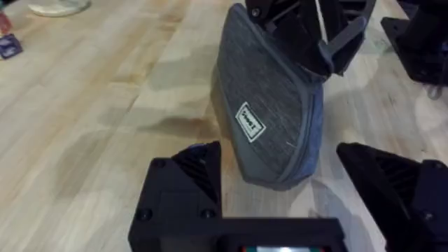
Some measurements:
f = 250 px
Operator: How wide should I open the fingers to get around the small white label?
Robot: 2 cm
